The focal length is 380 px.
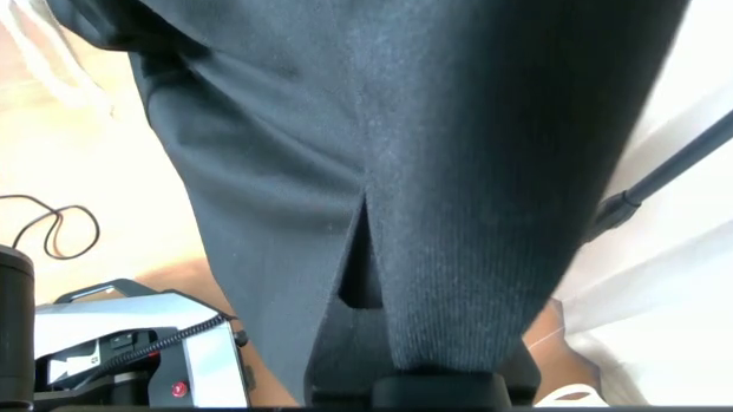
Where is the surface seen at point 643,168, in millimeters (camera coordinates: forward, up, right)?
(846, 85, 623)

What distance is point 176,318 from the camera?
0.839 metres

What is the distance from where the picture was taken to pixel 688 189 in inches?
30.64

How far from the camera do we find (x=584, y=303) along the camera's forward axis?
117.0 centimetres

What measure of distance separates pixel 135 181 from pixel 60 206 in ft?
0.694

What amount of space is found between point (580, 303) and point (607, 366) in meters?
0.207

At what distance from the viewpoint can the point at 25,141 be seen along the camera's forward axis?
1247mm

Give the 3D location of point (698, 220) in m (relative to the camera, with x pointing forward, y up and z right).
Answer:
(0.790, -0.030, 0.697)

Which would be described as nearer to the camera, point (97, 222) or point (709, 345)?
point (709, 345)

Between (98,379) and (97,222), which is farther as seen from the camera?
(97,222)

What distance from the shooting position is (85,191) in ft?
3.912

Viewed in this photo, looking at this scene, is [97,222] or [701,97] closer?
[701,97]

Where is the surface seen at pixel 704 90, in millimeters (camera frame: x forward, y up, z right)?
(711, 219, 640)

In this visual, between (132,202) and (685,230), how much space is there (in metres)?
1.487

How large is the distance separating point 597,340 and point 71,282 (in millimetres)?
1527

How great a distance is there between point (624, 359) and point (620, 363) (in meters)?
0.027

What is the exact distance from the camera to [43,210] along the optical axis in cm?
113.8

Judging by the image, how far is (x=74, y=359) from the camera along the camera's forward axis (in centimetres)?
78.5

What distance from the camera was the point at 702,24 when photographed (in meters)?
0.693

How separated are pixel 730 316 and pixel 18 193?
6.125ft

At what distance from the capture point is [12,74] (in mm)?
1361
